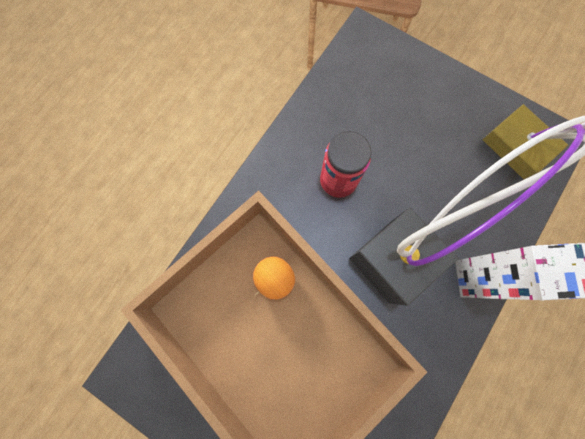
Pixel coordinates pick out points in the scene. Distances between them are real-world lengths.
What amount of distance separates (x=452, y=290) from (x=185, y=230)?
49.62 inches

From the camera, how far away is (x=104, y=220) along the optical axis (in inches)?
63.81

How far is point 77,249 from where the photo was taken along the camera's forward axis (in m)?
1.595

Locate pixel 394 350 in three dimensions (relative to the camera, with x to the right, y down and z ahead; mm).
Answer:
(163, 209, 549)

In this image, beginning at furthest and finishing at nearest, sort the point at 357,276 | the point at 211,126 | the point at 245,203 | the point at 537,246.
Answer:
1. the point at 211,126
2. the point at 357,276
3. the point at 245,203
4. the point at 537,246

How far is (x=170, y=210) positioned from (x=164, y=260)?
0.771 feet

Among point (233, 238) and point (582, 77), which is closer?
point (233, 238)

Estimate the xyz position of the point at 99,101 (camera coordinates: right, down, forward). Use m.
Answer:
(-0.982, -0.602, 1.749)

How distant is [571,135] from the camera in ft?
1.790

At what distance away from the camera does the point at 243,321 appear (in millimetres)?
624

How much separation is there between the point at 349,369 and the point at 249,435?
20.1 cm

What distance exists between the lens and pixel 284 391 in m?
0.599

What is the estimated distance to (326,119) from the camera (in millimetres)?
706

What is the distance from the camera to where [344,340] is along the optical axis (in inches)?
24.20

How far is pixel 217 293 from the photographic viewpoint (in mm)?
635

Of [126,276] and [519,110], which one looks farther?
[126,276]

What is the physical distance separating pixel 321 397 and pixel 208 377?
7.88 inches
